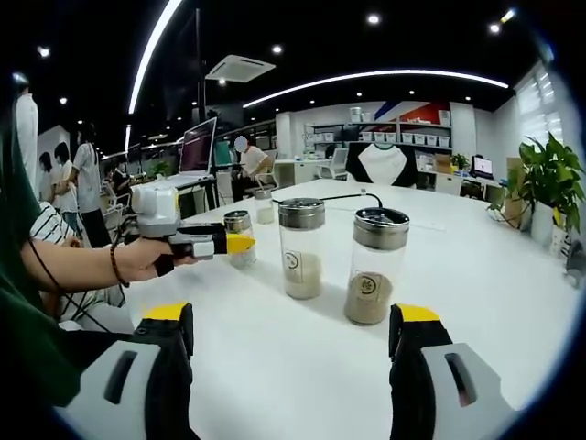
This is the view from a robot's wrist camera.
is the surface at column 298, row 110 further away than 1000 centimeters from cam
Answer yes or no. no
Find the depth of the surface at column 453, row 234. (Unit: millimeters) around 361 millimeters
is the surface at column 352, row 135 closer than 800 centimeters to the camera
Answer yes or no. yes
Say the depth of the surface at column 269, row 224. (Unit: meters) around 0.506 meters
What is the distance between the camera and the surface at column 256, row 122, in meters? around 6.028 meters
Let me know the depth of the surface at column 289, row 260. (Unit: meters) around 0.222 meters
